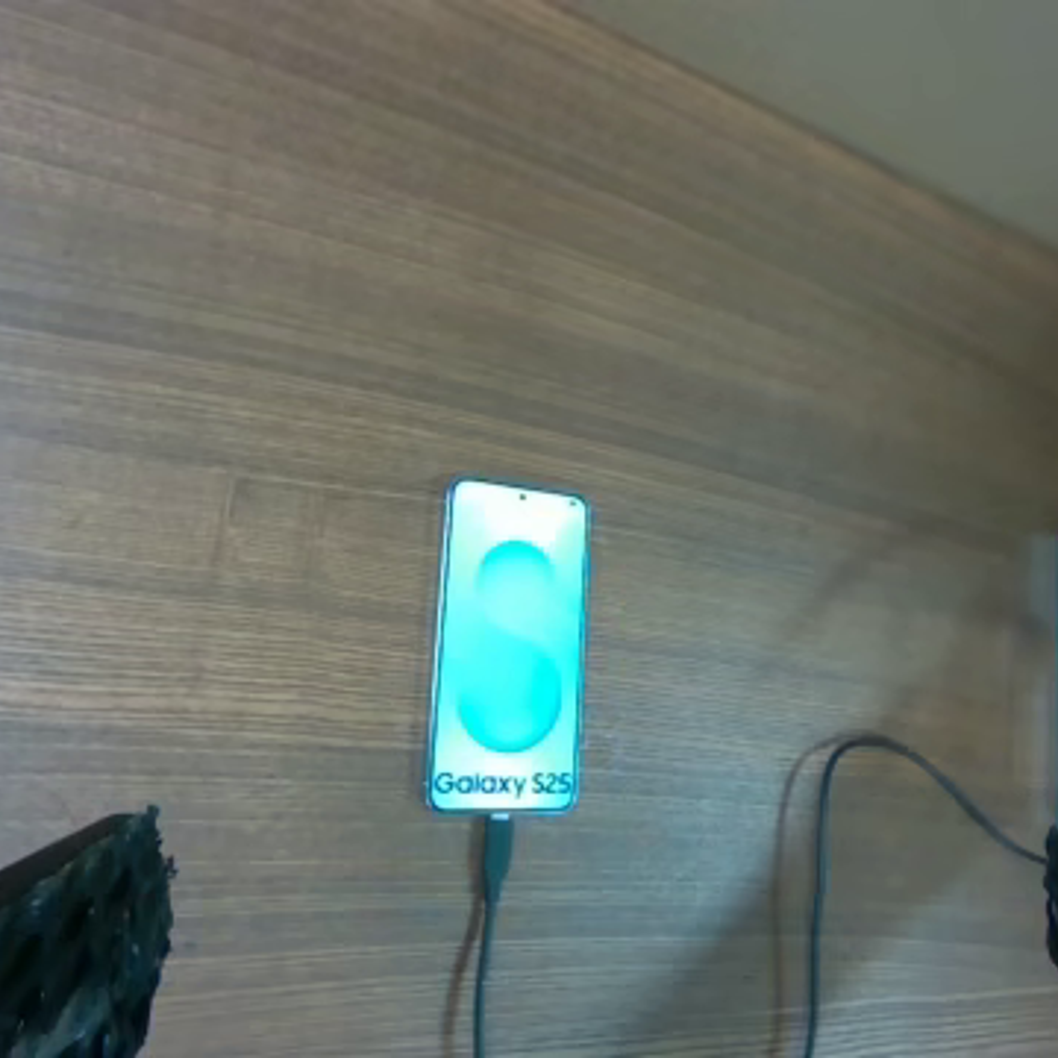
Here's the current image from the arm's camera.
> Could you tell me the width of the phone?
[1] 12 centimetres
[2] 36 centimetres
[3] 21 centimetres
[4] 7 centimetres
4
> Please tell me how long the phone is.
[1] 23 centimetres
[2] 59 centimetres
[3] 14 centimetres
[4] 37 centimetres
3
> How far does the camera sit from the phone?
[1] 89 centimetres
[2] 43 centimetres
2
